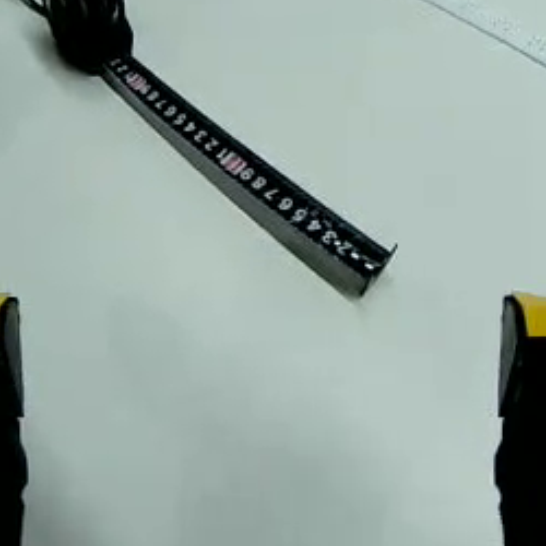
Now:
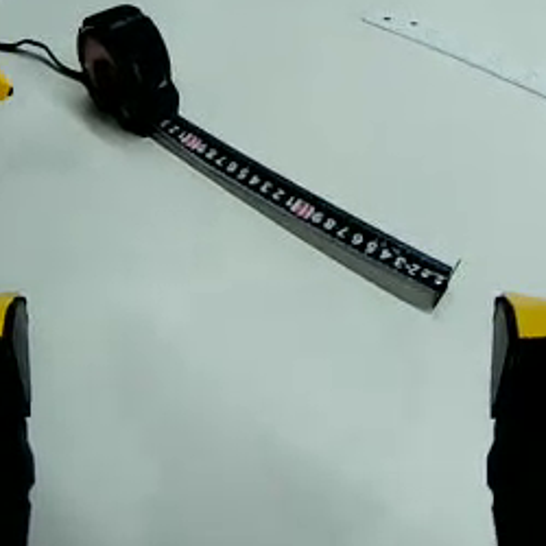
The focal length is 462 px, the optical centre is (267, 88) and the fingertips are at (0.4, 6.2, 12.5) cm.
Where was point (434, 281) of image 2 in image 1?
[364, 265]
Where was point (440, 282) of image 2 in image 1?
[371, 267]
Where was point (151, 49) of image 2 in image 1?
out of view
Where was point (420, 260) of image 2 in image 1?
[353, 238]
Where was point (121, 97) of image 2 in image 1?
[70, 32]
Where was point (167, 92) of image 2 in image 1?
[118, 30]
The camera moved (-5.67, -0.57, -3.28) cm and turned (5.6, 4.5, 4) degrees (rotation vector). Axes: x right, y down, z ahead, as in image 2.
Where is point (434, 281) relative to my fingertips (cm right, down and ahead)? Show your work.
Match in image 1: (364, 265)
Lens distortion: too large to triangulate
Depth by eye ≈ 23.6 cm
Right of the camera ≈ 9.6 cm
Down from the camera ≈ 11.1 cm
From the fingertips = (right, down, depth) - fingertips = (9.6, 11.1, 23.6) - (0.4, 6.2, 12.5) = (9.2, 4.9, 11.1) cm
Between the fingers? no
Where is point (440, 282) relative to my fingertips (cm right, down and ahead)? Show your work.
Match in image 1: (371, 267)
Lens distortion: too large to triangulate
Depth by eye ≈ 23.5 cm
Right of the camera ≈ 9.9 cm
Down from the camera ≈ 11.2 cm
From the fingertips = (right, down, depth) - fingertips = (9.9, 11.2, 23.5) - (0.4, 6.2, 12.5) = (9.5, 5.0, 11.0) cm
Between the fingers? no
